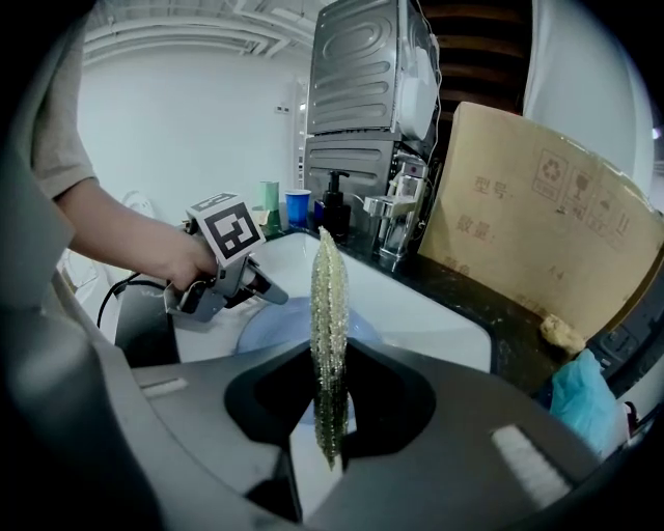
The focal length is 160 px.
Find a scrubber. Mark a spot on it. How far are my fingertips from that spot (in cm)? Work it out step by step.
Where the fingertips would meet: at (326, 334), depth ≈ 10.7 cm
Scrubber: at (329, 343), depth ≈ 8.4 cm
Forward = object depth - fingertip depth = 8.4 - 10.7 = -2.3 cm
Right of the fingertips ≈ 0.3 cm
Down from the fingertips ≈ -0.5 cm
Straight-line distance = sqrt(forward^2 + right^2 + down^2) = sqrt((-2.3)^2 + 0.3^2 + (-0.5)^2) = 2.4 cm
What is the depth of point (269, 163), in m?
1.847
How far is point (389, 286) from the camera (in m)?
0.272
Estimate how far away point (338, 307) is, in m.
0.090
